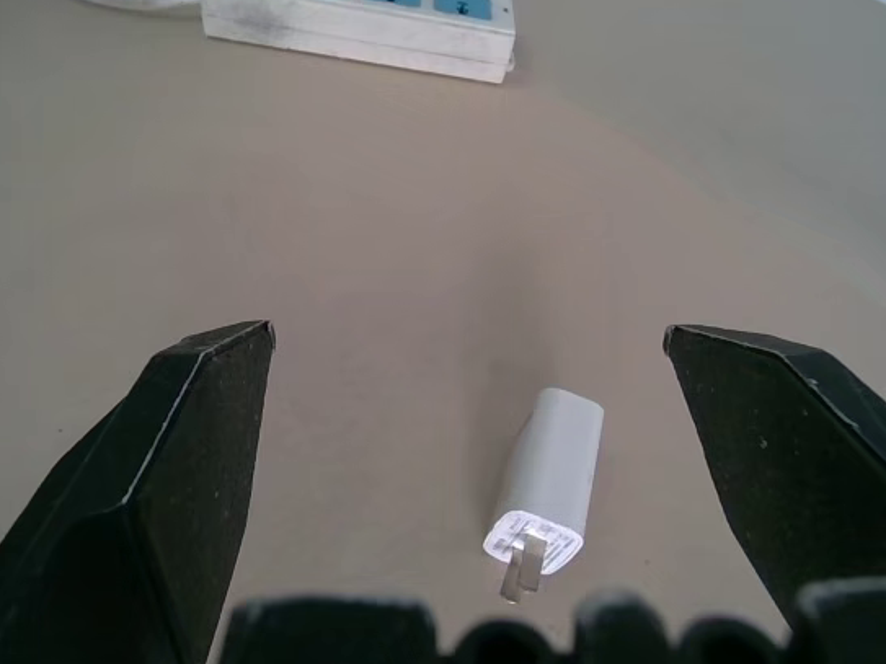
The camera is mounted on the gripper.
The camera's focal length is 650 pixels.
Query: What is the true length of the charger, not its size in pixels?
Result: 2.8 in
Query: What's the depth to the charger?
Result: 8.2 in
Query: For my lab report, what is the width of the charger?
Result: 1.2 in
